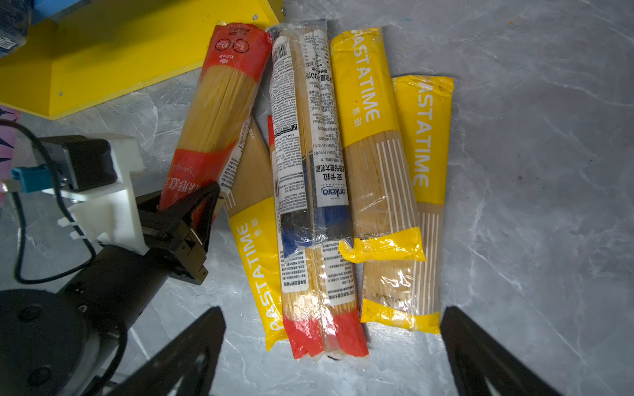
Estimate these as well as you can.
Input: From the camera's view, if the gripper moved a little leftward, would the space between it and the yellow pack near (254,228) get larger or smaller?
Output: smaller
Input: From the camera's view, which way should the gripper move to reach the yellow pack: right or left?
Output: left
